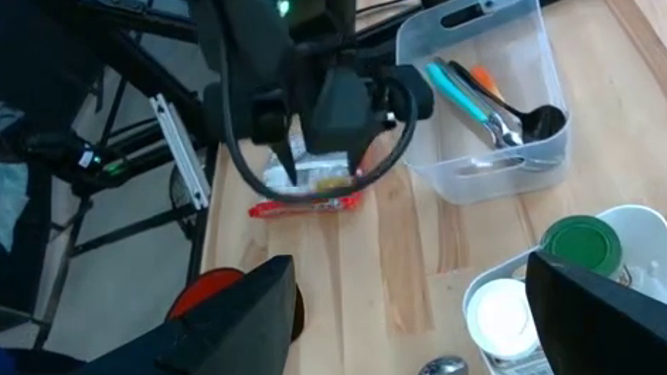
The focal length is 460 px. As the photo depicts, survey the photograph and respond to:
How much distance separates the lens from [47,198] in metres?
2.55

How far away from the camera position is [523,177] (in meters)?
0.38

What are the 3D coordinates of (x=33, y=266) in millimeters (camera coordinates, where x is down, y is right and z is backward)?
(372, -1392, -2258)

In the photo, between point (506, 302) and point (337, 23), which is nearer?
point (506, 302)

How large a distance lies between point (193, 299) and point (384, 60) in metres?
0.35

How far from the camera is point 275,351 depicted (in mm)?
89

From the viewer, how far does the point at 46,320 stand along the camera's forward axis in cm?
214.0

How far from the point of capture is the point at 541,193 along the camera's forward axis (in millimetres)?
394

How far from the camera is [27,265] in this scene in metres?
2.24

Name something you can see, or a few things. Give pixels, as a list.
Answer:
- clear utensil box [485, 91]

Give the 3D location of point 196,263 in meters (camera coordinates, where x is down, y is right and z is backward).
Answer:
(0.093, -0.165, -0.572)

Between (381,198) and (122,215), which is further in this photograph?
(122,215)

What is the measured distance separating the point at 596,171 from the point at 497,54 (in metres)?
0.19

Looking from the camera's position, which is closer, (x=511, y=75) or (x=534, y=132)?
(x=534, y=132)

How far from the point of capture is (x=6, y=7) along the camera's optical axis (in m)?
2.78

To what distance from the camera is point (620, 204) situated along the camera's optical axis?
0.35 m

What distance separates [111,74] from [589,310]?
3.58 meters

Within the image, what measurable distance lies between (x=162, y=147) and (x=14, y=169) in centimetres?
223.6
